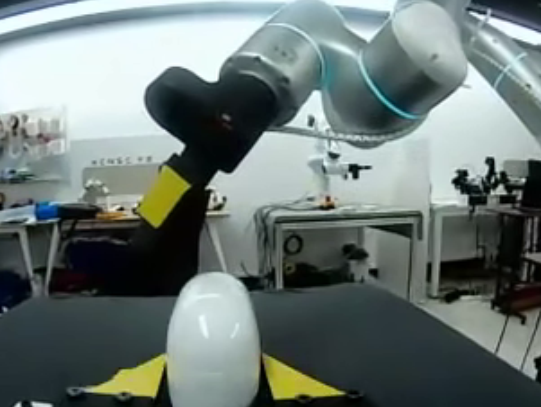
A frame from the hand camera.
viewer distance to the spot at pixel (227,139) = 29.6 centimeters
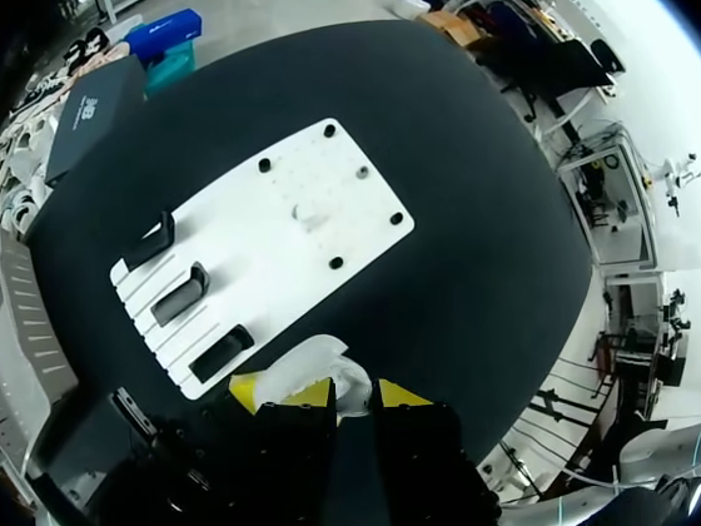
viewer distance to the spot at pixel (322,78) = 28.3 centimeters
